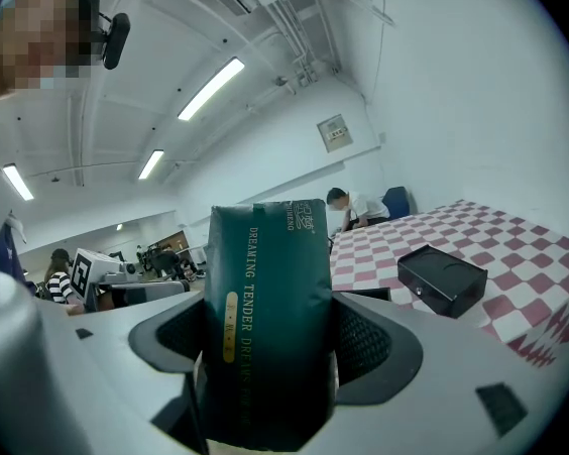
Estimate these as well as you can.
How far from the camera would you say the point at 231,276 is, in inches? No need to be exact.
3 in from the camera.
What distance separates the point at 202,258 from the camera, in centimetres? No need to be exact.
Its depth is about 425 cm.
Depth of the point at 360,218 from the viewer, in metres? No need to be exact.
It's 1.70 m away.
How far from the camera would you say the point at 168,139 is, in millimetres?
2355 mm.
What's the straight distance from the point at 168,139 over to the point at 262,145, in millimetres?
2033 mm
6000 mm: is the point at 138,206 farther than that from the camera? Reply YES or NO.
NO
